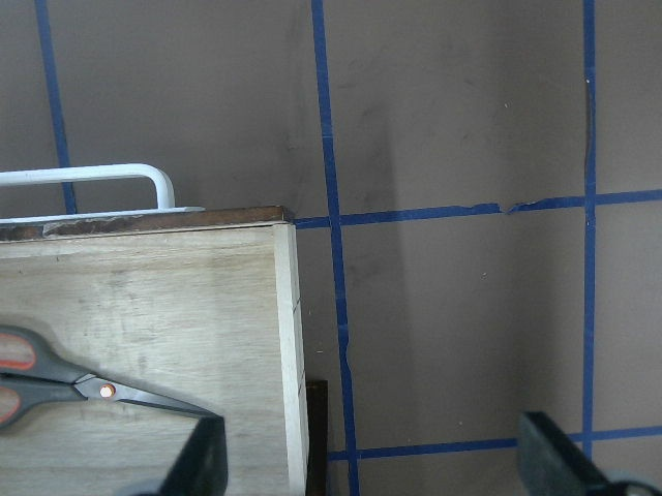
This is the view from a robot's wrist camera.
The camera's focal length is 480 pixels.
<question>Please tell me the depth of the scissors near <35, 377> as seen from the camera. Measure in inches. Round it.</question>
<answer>Around 14 inches.</answer>
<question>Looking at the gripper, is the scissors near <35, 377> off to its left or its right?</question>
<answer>Left.</answer>
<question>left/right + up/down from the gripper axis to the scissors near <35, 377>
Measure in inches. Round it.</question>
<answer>Left 9 inches; down 2 inches.</answer>
